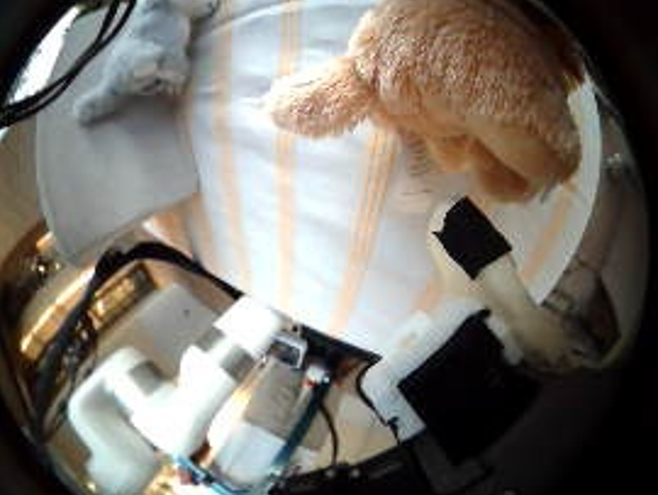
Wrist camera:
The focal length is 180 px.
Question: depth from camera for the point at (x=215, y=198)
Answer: Approximately 17.3 centimeters.

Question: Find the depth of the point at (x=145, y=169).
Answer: It's 11.3 centimeters away.

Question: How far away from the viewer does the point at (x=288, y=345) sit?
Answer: Somewhere near 48.6 centimeters.

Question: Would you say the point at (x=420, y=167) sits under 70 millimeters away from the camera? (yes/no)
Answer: no

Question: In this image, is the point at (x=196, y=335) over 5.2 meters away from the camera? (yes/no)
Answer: no

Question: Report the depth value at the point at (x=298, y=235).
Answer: 15.5 centimeters.

